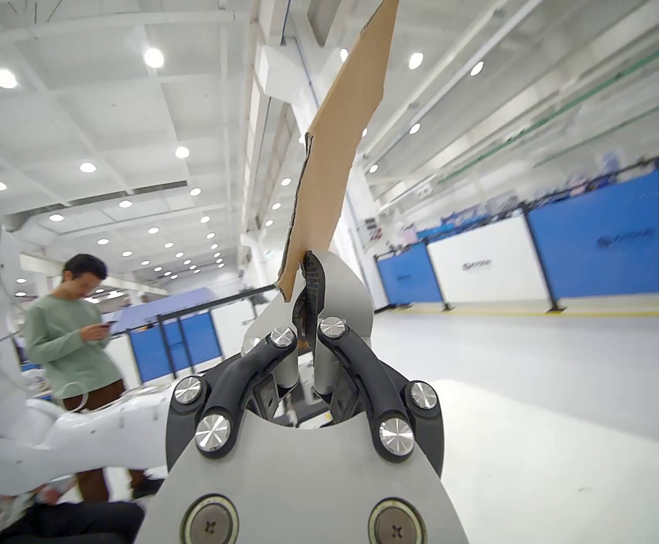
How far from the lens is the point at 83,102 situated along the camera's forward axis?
103.05 inches

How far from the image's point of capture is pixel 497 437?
15.66 inches

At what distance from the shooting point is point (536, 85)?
10.413 feet

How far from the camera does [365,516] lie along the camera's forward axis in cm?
4.5

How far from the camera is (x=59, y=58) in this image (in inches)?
84.89

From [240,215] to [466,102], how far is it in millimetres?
5067

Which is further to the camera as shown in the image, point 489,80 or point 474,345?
point 489,80

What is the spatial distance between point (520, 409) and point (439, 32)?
178.56 inches

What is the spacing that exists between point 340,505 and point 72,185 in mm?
5104

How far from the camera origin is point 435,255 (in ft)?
11.692

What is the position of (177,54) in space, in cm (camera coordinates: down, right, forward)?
(-234.0, -152.9, 261.2)

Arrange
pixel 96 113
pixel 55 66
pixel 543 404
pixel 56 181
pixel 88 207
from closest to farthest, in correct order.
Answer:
pixel 543 404
pixel 55 66
pixel 96 113
pixel 56 181
pixel 88 207

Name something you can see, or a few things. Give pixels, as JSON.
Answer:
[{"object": "carton", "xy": [334, 154]}]

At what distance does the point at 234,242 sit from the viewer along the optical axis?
250.34 inches

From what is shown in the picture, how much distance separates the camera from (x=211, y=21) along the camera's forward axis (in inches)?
97.19

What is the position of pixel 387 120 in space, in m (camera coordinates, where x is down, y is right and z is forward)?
(-2.573, 1.279, 4.331)

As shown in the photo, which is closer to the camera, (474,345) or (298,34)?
(474,345)

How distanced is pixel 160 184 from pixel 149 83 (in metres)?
1.794
